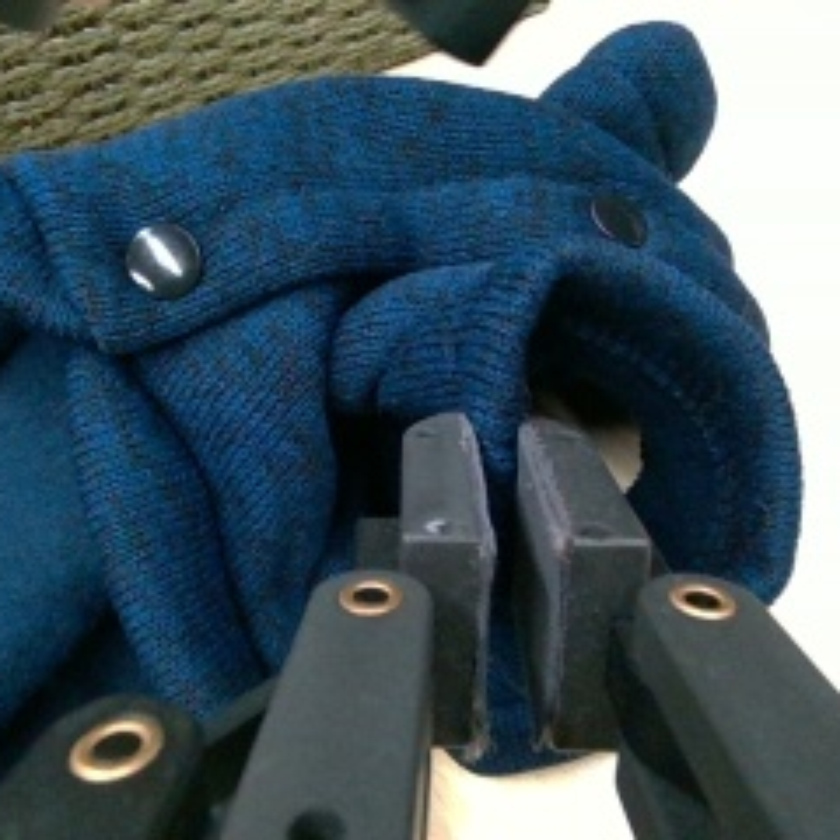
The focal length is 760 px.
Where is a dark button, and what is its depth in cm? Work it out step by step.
Location: (166, 267)
Edges: (127, 262), (201, 262)
Size in the image = 201 - 127 = 74 px
Real size ~ 1.2 cm
Distance from the camera = focal length * real size / size in the image = 760 * 1.2 / 74 = 12.3 cm
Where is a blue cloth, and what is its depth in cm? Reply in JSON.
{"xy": [43, 463], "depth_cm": 15.9}
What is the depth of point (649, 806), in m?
0.07
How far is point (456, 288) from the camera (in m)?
0.12
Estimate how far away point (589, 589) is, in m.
0.07
